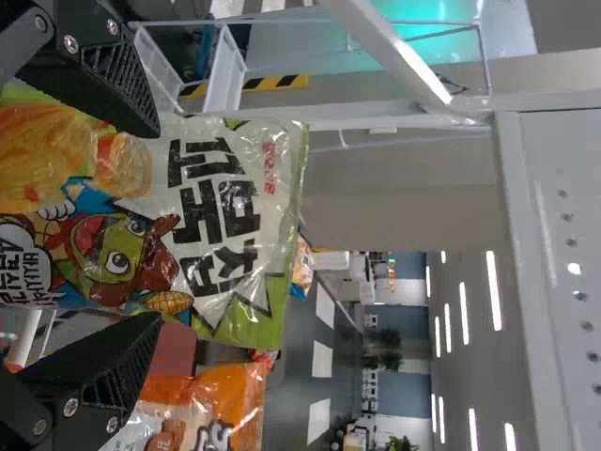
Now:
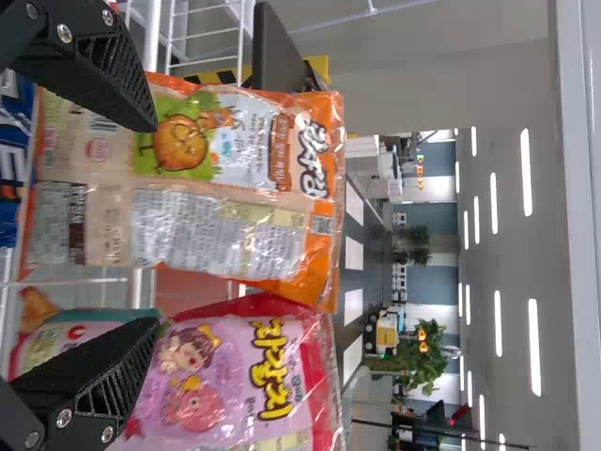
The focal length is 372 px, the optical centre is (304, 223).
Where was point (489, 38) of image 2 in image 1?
[453, 178]
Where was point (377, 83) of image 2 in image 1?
[348, 207]
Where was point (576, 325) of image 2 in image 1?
out of view
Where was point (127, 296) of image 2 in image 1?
out of view
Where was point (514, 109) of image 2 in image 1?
[478, 237]
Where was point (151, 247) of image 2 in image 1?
out of view
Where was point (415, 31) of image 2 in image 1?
[384, 165]
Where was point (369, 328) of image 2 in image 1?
[335, 446]
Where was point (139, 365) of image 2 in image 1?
on the gripper
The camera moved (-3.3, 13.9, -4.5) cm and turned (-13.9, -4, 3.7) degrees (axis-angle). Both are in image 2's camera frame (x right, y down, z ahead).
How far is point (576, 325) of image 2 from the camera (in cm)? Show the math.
In image 1: out of view, so can't triangulate
Depth ≈ 22.7 cm
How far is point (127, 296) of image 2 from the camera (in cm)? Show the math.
In image 1: out of view, so can't triangulate
Depth ≈ 33.0 cm
